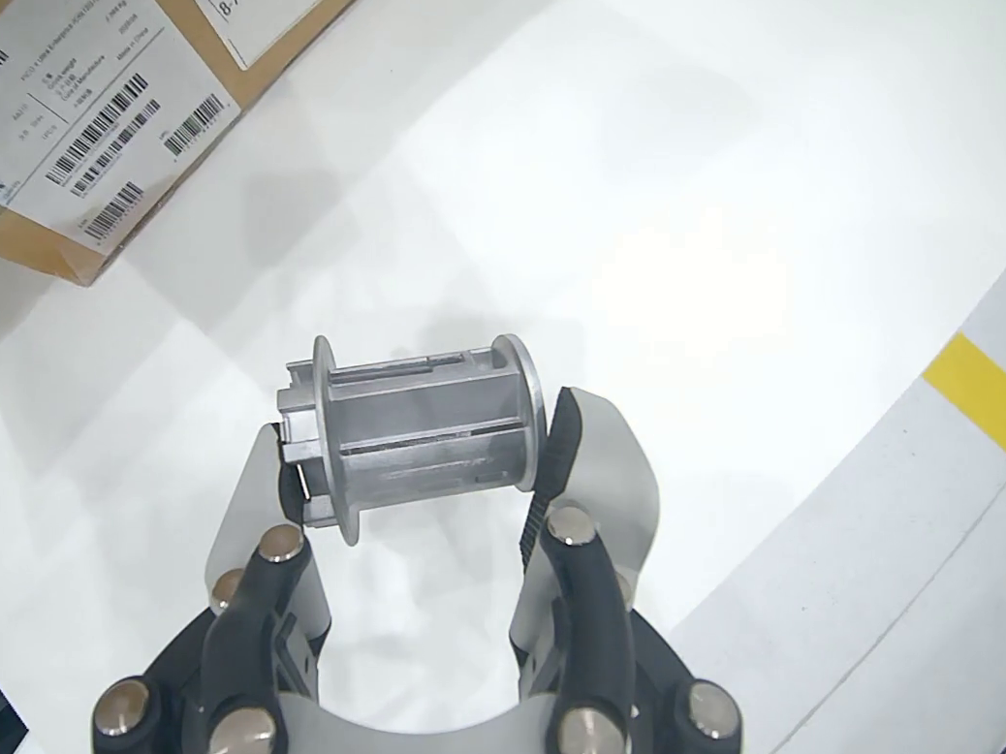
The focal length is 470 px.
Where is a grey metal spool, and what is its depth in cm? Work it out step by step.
Position in the image: (390, 433)
Edges: (283, 456), (537, 380)
Size in pixels = √((537 - 283)² + (456 - 380)²) = 265 px
Actual size ≈ 5.8 cm
Depth = focal length · actual size / size in pixels = 470 · 5.8 / 265 = 10.3 cm
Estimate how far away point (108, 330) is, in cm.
24.1
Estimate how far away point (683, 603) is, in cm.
18.5
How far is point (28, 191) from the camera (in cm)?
18.7
